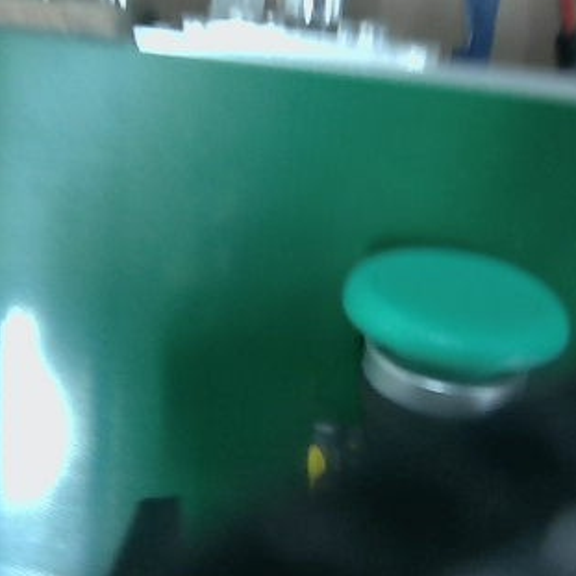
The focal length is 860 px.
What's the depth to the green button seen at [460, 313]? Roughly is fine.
The depth is 6in.

